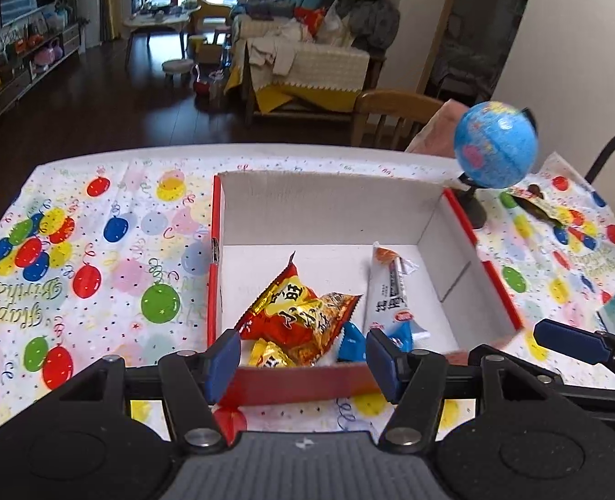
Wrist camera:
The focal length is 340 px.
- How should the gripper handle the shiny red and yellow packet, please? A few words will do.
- Grip it gently, without crushing it
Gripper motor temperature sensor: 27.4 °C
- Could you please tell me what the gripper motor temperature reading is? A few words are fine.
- 27.4 °C
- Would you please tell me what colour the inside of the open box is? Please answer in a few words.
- It is white
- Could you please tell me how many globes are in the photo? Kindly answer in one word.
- One
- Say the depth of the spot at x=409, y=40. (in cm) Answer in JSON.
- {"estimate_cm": 178.2}
